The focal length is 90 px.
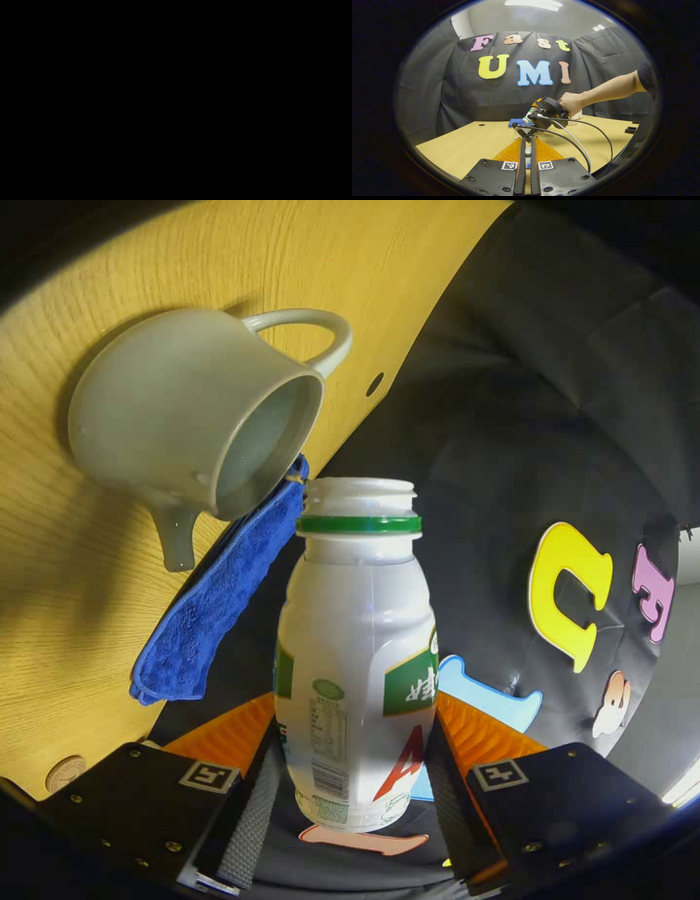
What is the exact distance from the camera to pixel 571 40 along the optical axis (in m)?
1.018

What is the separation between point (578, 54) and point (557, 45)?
1.122 feet

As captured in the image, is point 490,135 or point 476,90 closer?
point 490,135

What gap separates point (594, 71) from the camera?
0.801 metres

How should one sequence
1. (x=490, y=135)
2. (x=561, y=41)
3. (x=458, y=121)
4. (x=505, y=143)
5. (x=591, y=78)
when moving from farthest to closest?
(x=561, y=41), (x=591, y=78), (x=458, y=121), (x=490, y=135), (x=505, y=143)

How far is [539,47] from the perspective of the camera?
3.068 ft

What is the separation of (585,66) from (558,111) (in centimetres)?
112.1

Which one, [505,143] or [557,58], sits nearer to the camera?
[505,143]

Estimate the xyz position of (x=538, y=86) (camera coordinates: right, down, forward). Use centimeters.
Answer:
(12.8, -16.6, 88.4)

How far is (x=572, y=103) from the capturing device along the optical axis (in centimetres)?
28.6

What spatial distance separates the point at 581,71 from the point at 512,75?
893 millimetres

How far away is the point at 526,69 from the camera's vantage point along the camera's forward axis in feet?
2.885

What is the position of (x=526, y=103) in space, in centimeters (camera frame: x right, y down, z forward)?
(-0.2, 4.1, 86.0)

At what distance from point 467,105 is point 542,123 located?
0.840m

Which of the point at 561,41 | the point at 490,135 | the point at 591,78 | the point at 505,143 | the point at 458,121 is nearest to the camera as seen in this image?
the point at 505,143

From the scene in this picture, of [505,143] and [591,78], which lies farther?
[591,78]

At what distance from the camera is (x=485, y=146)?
12.71 inches

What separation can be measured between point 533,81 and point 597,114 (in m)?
0.862

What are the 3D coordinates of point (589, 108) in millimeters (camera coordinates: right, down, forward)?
(787, 116, 861)

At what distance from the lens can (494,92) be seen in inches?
32.52

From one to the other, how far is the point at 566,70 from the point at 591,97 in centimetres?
87.1

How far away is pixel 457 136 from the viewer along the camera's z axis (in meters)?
0.367

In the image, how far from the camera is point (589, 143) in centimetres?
25.8
